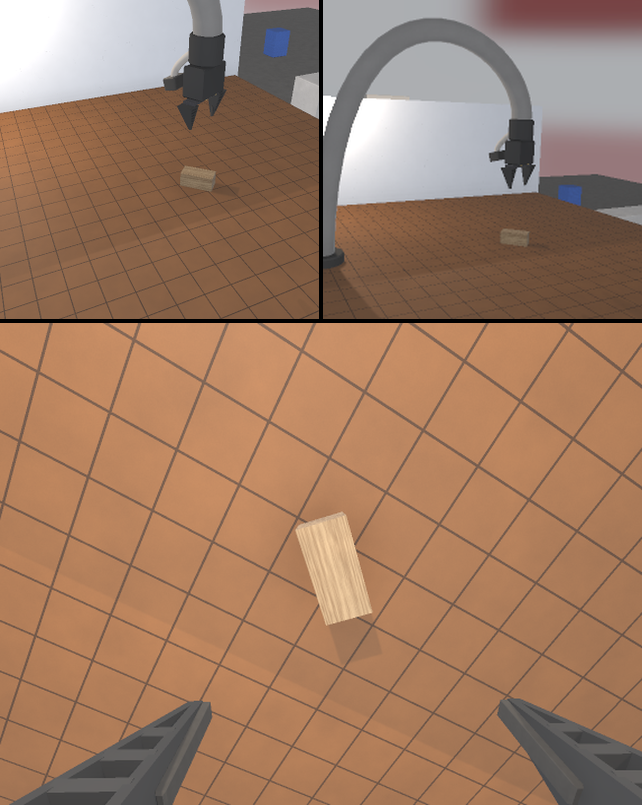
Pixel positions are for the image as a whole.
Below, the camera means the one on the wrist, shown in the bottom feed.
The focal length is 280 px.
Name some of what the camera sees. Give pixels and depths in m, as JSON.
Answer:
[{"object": "block", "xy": [334, 568], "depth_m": 0.179}]

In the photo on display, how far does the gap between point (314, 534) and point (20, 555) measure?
0.217m

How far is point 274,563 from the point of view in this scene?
210 mm

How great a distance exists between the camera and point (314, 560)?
0.178 m

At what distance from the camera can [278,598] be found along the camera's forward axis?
0.711ft

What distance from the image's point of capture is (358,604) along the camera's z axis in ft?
0.609

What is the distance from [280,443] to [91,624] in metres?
0.201

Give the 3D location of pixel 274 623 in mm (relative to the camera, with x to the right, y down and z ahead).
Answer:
(-37, 46, 222)

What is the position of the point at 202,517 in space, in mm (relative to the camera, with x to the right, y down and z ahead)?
(-84, -33, 201)

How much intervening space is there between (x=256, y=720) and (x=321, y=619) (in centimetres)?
11.1

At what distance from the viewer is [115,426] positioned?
7.35 inches

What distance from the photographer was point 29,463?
193 mm

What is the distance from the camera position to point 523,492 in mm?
197

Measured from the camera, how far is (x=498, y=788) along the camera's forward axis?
0.265 metres

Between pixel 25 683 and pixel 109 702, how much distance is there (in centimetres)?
6.8

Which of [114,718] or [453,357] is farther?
[114,718]

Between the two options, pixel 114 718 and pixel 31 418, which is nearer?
pixel 31 418
